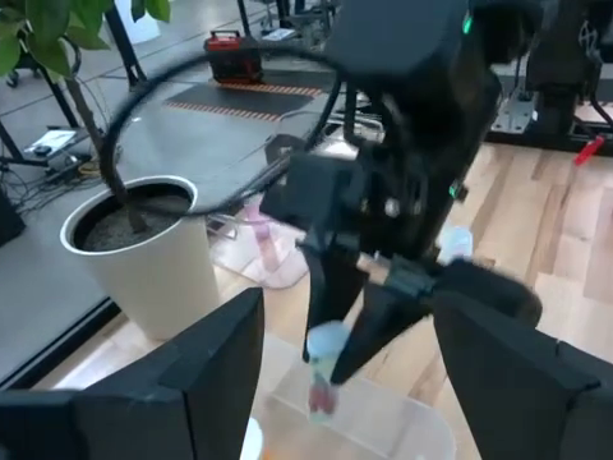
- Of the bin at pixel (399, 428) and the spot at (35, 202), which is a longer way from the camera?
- Probably the spot at (35, 202).
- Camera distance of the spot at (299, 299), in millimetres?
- That's 463 mm.
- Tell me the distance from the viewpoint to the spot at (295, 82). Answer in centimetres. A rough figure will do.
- About 373 cm from the camera.
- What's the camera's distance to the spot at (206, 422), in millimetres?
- I'd estimate 66 mm.
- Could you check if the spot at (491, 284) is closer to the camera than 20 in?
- Yes.
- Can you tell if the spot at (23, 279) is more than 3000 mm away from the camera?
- No.
